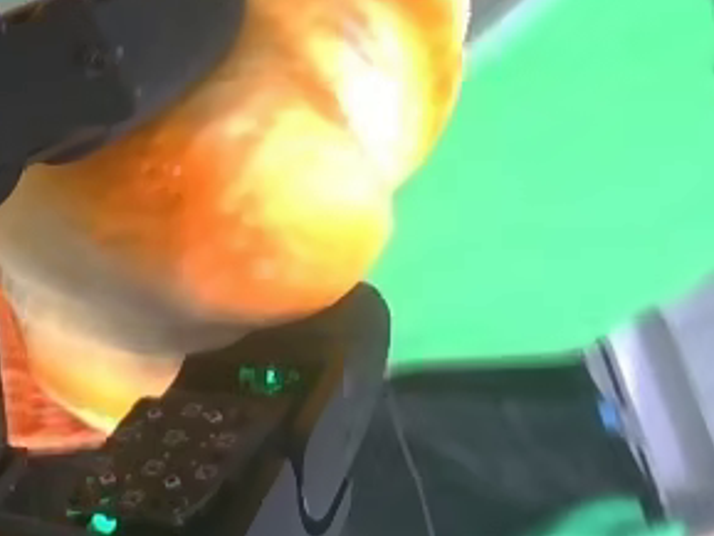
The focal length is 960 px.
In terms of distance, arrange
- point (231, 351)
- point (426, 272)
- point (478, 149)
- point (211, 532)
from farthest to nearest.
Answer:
point (426, 272), point (478, 149), point (231, 351), point (211, 532)

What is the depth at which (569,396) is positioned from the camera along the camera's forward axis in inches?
50.74

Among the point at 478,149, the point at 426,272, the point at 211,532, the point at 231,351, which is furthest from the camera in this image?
the point at 426,272

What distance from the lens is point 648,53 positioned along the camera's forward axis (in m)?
0.427

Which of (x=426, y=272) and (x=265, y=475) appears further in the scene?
(x=426, y=272)

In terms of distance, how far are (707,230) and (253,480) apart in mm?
559

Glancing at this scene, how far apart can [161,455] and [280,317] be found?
25 mm

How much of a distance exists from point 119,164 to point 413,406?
1.084 meters

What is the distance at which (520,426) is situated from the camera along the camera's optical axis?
1.233 metres

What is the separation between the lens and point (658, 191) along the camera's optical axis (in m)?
0.547

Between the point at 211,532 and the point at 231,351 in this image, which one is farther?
the point at 231,351

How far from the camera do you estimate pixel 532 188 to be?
507 millimetres

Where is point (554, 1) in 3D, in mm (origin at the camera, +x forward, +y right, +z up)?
(377, 70, 96)

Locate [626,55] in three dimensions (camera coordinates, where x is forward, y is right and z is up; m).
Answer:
(0.424, 0.107, 0.086)

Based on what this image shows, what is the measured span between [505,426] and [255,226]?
114.6 cm

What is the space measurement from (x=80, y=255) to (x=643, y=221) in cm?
50.4

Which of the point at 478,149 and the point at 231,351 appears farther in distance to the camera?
the point at 478,149

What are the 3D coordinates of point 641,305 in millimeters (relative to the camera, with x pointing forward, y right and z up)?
(704, 193, -27)

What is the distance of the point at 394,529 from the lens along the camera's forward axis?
3.556 feet

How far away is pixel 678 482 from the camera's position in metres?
2.283

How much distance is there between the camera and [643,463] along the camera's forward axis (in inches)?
51.38

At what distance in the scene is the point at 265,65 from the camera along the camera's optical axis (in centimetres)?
11.0

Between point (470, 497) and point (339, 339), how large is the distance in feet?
3.523
